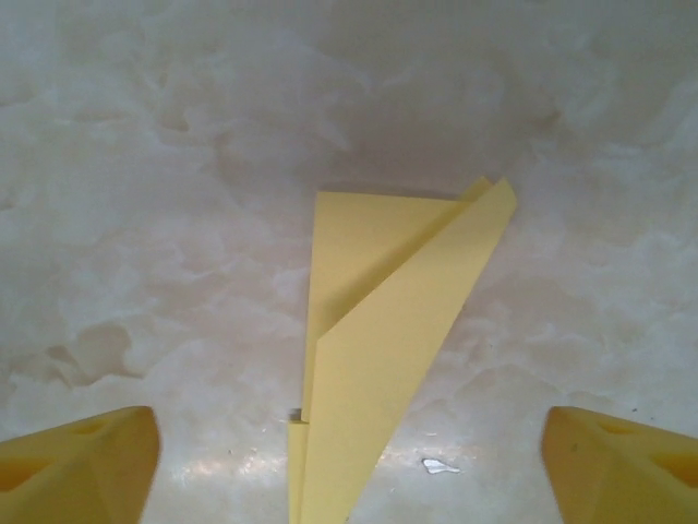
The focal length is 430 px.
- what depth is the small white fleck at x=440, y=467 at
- 18.8 cm.
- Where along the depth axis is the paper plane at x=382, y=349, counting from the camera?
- 18.0 cm.
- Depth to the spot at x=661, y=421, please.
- 18.1 cm.
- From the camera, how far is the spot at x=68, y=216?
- 18.7 cm.
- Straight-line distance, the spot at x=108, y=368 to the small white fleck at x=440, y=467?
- 15.5 cm.
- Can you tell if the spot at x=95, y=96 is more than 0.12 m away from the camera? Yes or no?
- Yes.
